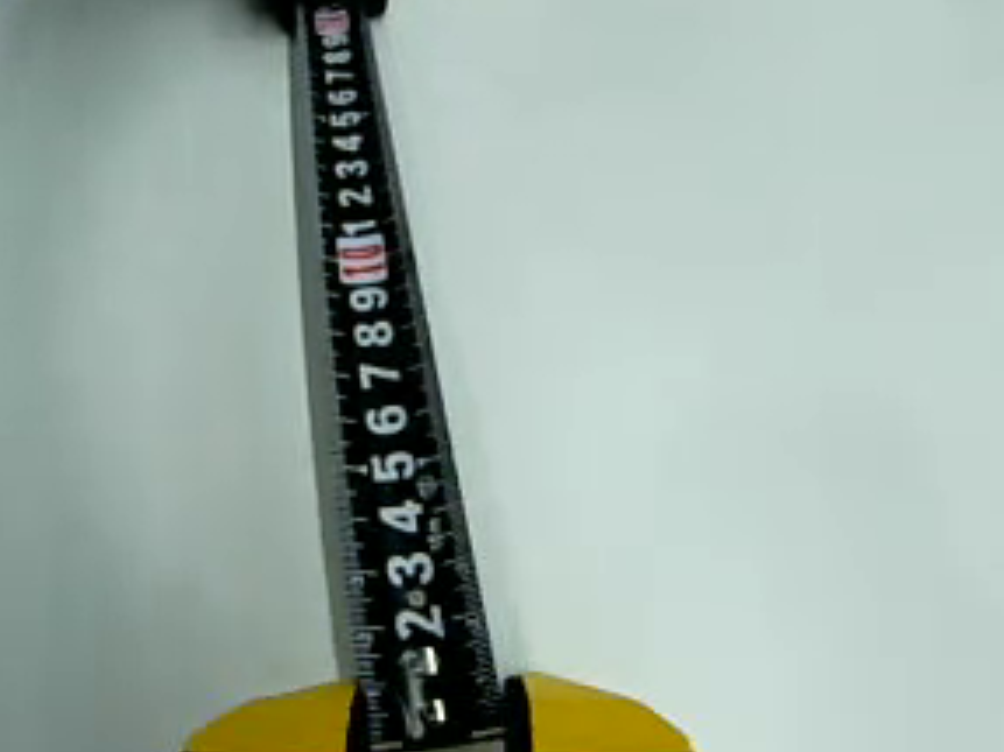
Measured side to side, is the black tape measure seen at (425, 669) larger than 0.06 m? nope
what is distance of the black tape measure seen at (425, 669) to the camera ~4.5 in
